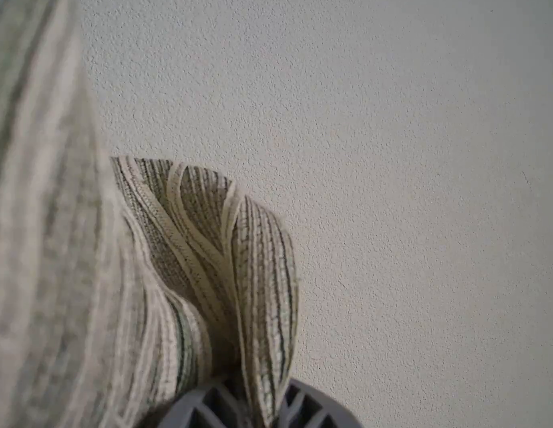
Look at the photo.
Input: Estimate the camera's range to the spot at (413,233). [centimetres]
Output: 48.0 centimetres
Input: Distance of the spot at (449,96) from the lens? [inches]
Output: 20.5 inches
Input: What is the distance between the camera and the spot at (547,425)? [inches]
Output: 23.9 inches
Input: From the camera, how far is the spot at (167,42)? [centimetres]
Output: 36.6 centimetres
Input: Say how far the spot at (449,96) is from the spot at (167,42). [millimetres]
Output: 362 millimetres
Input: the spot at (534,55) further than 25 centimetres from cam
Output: yep
